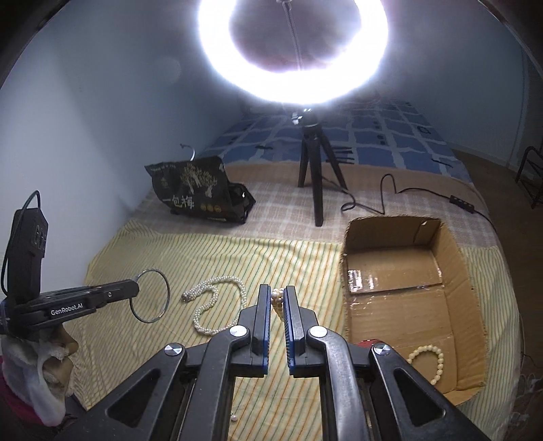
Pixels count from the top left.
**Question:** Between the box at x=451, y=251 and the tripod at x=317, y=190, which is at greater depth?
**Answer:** The tripod

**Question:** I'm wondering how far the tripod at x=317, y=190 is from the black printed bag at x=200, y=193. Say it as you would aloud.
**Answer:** Twenty-two centimetres

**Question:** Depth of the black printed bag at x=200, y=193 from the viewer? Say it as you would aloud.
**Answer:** Thirty-nine centimetres

